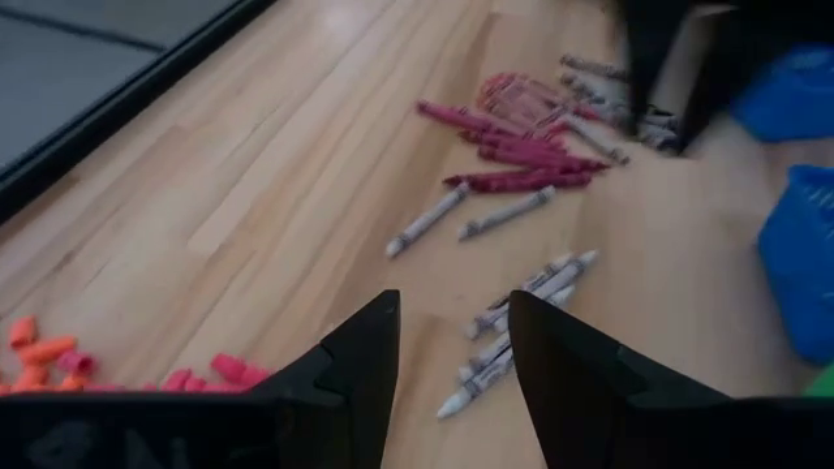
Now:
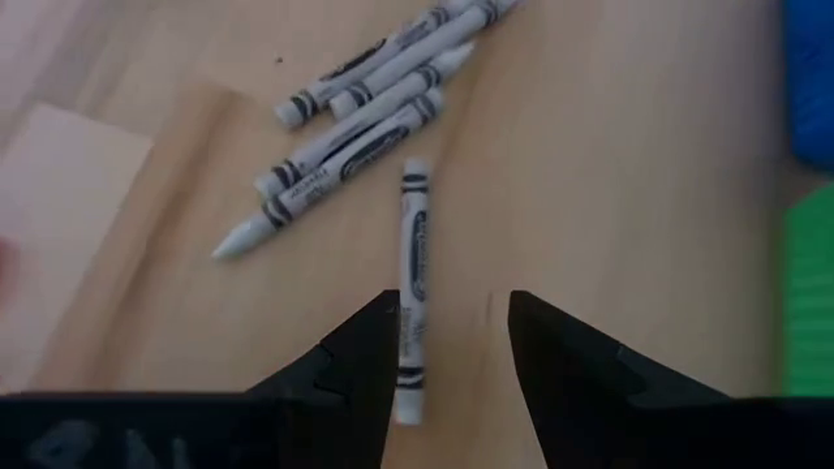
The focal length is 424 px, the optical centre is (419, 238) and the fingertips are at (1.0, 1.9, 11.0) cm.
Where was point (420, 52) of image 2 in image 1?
[543, 292]
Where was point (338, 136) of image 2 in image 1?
[503, 342]
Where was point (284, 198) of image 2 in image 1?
[476, 380]
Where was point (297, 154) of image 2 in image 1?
[480, 352]
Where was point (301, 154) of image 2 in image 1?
[483, 353]
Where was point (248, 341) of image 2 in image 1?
out of view
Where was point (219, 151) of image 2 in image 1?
[432, 351]
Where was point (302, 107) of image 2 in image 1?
[479, 324]
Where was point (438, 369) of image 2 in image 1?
out of view
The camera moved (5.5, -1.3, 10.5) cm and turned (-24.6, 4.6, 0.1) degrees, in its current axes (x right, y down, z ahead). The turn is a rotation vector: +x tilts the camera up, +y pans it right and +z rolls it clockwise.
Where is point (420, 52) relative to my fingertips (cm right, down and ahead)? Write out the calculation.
Match in image 1: (543, 292)
Lens distortion: small
With the camera's turn undone = (543, 292) rotated by (24.6, -4.6, -0.1) degrees = (510, 106)
Parallax in x = 510 − 420 = 90 px
Pixels from centre = 510 − 419 = 91 px
Depth = (focal length × move right − pixels from centre × move ahead) ÷ parallax = (424 × 5.5 − 91 × 10.5) ÷ 90 = (2332 − 955.5) ÷ 90 = 1376.5 ÷ 90 = 15.3 cm
Right of the camera = (x − centre x) × depth ÷ focal length = (420 − 419) × 15.3 ÷ 424 = 0.0 cm
Down from the camera = (y − centre y) × depth ÷ focal length = (52 − 238) × 15.3 ÷ 424 = -6.7 cm
Offset = (right, down, depth) − fingertips = (0.0, -6.7, 15.3) − (1.0, 1.9, 11.0) = (-1.0, -8.6, 4.3) cm
Would closing now pinch that exact spot? no
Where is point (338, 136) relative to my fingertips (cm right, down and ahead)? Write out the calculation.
Match in image 1: (503, 342)
Lens distortion: small
With the camera's turn undone = (503, 342) rotated by (24.6, -4.6, -0.1) degrees = (467, 157)
Parallax in x = 467 − 338 = 129 px
Pixels from centre = 467 − 419 = 48 px
Depth = (focal length × move right − pixels from centre × move ahead) ÷ parallax = (424 × 5.5 − 48 × 10.5) ÷ 129 = (2332 − 504) ÷ 129 = 1828 ÷ 129 = 14.2 cm
Right of the camera = (x − centre x) × depth ÷ focal length = (338 − 419) × 14.2 ÷ 424 = -2.7 cm
Down from the camera = (y − centre y) × depth ÷ focal length = (136 − 238) × 14.2 ÷ 424 = -3.4 cm
Offset = (right, down, depth) − fingertips = (-2.7, -3.4, 14.2) − (1.0, 1.9, 11.0) = (-3.7, -5.3, 3.2) cm
Would closing now pinch that exact spot? no
